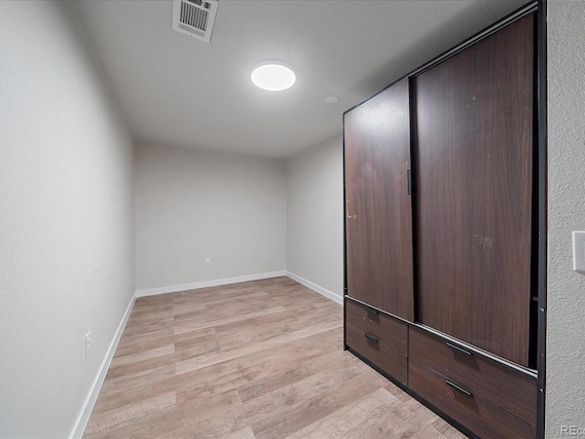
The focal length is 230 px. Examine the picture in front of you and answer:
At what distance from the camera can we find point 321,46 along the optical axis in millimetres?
1471

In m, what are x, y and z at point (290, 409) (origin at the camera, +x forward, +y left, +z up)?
(1.42, 0.01, -1.20)

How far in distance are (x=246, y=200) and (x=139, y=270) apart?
1966 mm

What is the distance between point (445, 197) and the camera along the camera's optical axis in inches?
51.0

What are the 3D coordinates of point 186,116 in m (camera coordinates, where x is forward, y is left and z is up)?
(2.51, 1.15, 1.12)

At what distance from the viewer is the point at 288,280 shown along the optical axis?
4.24 meters

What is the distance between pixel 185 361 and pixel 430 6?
114 inches

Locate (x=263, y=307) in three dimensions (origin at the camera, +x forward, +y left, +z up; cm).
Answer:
(300, 37, -117)

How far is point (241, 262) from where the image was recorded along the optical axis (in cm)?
419

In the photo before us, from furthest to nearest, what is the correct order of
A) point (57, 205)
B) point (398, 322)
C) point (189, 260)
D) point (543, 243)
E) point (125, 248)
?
point (189, 260) > point (125, 248) > point (398, 322) > point (57, 205) > point (543, 243)

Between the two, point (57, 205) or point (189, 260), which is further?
point (189, 260)

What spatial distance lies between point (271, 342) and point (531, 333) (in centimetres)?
186

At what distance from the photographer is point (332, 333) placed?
92.1 inches

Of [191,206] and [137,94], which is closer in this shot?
[137,94]

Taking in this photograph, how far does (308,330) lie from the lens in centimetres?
241

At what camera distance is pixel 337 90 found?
78.8 inches

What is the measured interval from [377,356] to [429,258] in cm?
91

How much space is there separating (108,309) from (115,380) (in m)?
0.53

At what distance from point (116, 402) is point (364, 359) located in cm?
177

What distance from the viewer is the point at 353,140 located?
191 centimetres

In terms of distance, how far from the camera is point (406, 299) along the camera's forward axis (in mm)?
1501

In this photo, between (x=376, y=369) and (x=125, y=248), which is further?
(x=125, y=248)

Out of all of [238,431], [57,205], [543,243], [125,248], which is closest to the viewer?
[543,243]
